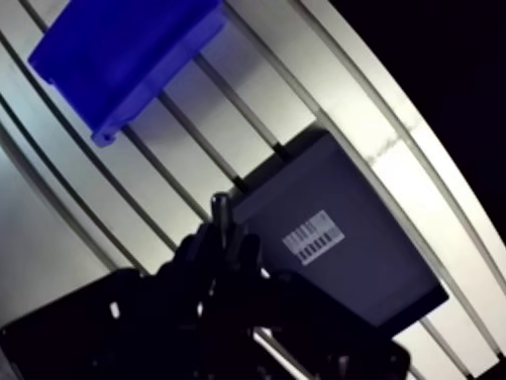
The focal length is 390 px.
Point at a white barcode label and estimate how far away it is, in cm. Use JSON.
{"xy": [311, 238], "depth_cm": 37.4}
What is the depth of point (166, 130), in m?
0.353
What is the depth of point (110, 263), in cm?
39.5
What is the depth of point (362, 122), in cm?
34.7
